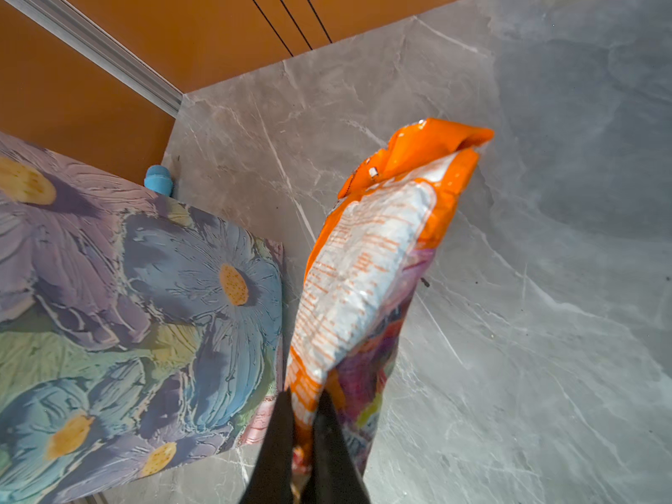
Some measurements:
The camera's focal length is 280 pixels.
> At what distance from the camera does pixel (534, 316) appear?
Roughly 9.1 in.
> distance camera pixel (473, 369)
Roughly 9.5 in from the viewpoint.
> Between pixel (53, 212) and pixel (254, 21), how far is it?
Straight line: 16.1 in.
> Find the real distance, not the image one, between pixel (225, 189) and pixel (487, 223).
Approximately 14.7 in.
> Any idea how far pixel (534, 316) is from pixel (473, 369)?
roughly 2.3 in
